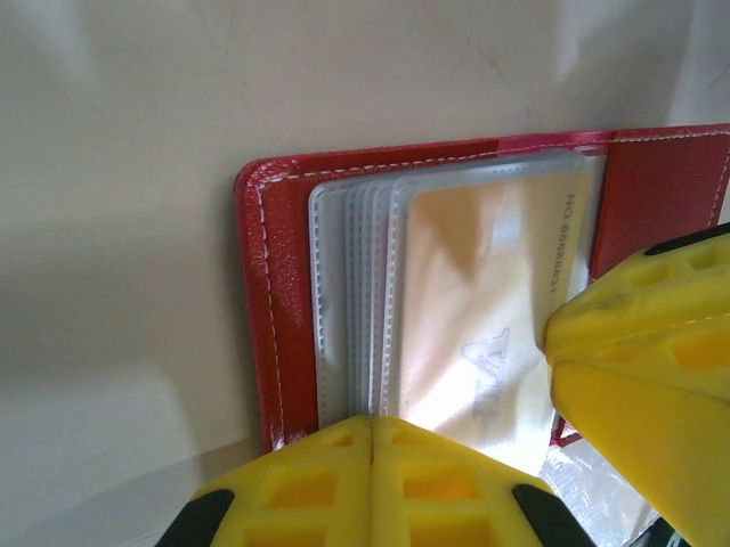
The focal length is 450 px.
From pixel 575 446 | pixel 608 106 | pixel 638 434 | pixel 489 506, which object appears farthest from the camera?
pixel 575 446

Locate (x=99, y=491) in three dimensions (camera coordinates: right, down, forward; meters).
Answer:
(-0.046, 0.038, 0.076)

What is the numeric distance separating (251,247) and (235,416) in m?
0.036

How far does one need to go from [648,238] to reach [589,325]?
5.8 centimetres

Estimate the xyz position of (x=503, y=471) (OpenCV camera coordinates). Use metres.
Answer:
(0.021, 0.030, 0.068)

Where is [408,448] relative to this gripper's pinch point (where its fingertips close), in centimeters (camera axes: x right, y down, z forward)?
(0.6, -0.5, -1.8)

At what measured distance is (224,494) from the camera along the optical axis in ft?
0.205

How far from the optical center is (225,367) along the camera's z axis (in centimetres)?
8.2

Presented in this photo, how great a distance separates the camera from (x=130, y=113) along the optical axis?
0.062 meters

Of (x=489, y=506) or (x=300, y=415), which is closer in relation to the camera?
(x=489, y=506)

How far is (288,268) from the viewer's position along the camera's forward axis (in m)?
0.075

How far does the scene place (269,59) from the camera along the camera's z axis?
70 millimetres

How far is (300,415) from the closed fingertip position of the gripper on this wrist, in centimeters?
1.8

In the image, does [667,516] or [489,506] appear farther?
[667,516]

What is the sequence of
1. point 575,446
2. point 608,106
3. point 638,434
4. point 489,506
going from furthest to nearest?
point 575,446
point 608,106
point 638,434
point 489,506

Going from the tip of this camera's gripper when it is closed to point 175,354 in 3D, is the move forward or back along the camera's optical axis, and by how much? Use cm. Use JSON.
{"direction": "back", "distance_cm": 1.7}

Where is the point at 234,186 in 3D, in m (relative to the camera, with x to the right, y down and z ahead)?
(-0.020, -0.013, 0.070)

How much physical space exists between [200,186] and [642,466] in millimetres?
93

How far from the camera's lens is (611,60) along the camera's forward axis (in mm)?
115

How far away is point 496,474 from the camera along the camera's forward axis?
6.6 centimetres

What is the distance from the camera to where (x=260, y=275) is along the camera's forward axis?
0.073 meters

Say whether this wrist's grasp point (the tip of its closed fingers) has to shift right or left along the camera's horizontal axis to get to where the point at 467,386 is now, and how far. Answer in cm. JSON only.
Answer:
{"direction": "right", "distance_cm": 2.2}

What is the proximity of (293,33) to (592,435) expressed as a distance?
9.4cm

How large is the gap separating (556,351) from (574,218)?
0.032 metres

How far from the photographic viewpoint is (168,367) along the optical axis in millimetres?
76

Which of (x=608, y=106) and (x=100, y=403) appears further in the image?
(x=608, y=106)
